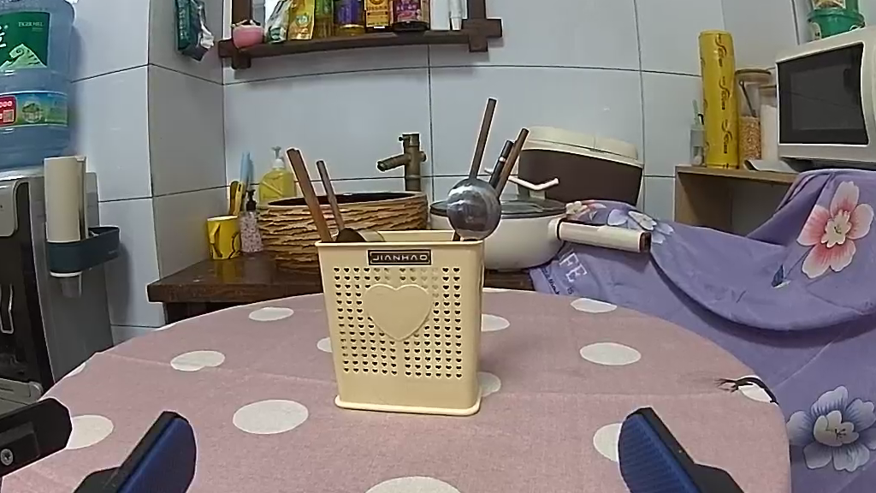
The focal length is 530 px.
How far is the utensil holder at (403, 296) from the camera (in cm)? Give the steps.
Actual size: about 13.2 cm
Opposite edges: (328, 319), (479, 323)
Apparent size = sqrt((479 - 328)^2 + (323 - 319)^2) = 151 px
Depth = focal length * actual size / apparent size = 530 * 13.2 / 151 = 46.3 cm
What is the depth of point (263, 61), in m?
1.384
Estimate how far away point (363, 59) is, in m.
1.362
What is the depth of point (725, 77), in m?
1.099
